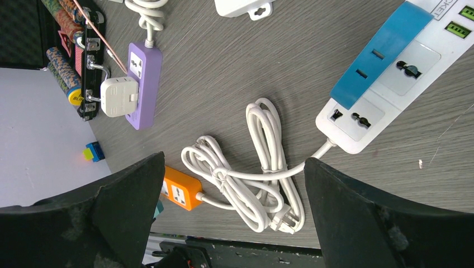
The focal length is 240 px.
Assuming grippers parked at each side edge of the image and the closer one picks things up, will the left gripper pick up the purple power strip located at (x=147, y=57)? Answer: yes
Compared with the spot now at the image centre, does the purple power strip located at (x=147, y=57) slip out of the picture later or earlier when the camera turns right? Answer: earlier
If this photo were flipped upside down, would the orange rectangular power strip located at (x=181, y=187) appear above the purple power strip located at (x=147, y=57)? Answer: yes
